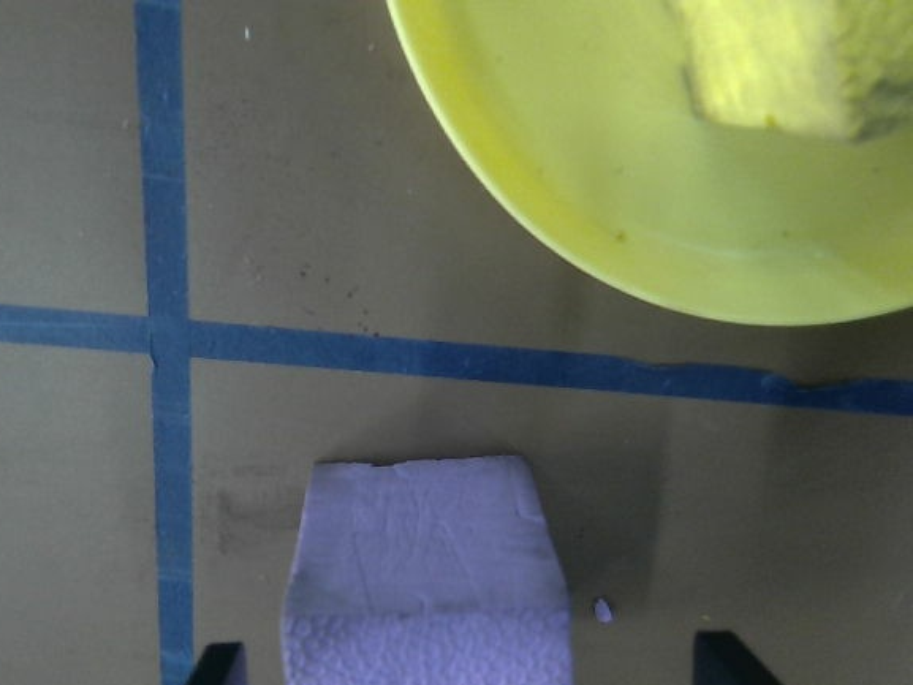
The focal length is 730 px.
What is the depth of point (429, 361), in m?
0.188
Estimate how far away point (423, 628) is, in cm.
14.2
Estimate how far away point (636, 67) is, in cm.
15.8
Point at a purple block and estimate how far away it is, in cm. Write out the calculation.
Pixel: (431, 617)
Opposite edges: (284, 607), (570, 607)
Size in the image = 570 - 284 = 286 px
True size ~ 5.6 cm
Depth = focal length * true size / size in the image = 730 * 5.6 / 286 = 14.3 cm
